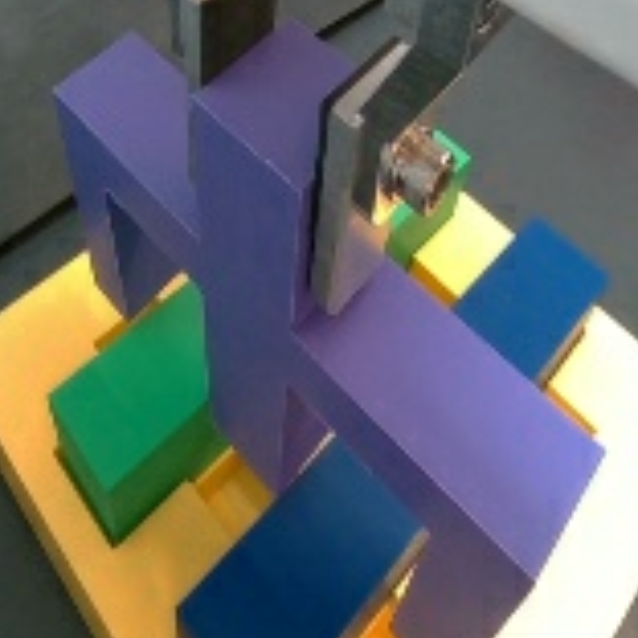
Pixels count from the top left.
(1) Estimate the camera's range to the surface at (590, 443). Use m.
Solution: Around 0.142 m
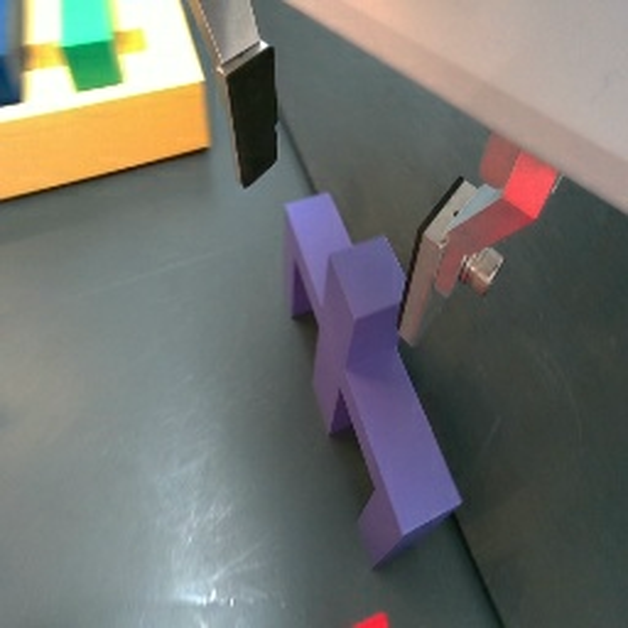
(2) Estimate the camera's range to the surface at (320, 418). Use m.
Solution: Around 0.252 m
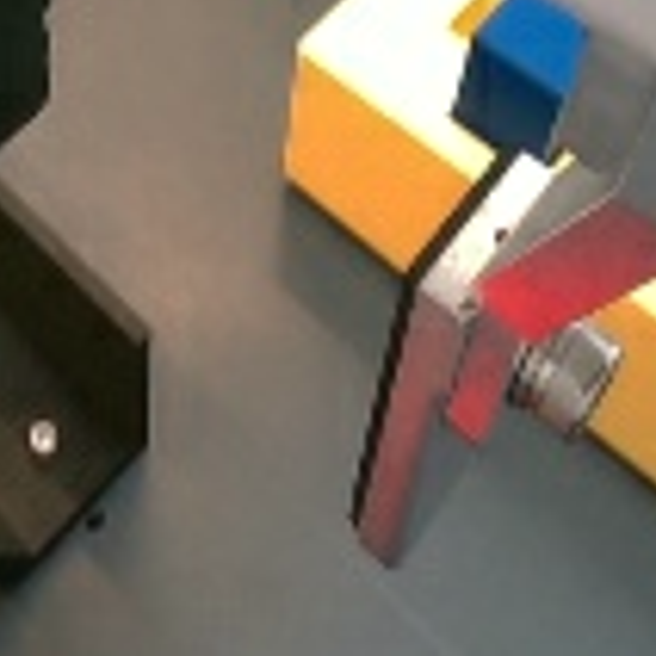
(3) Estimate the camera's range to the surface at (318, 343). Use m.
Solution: Around 0.392 m
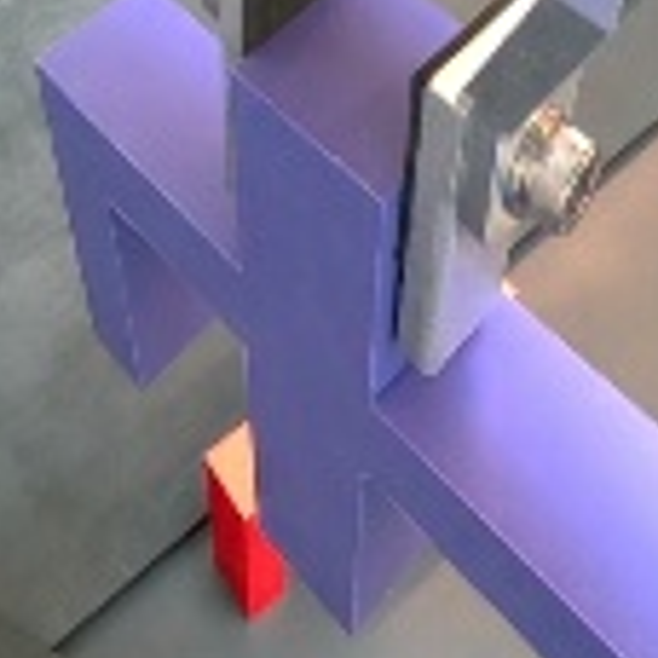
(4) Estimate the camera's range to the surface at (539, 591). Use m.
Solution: Around 0.149 m
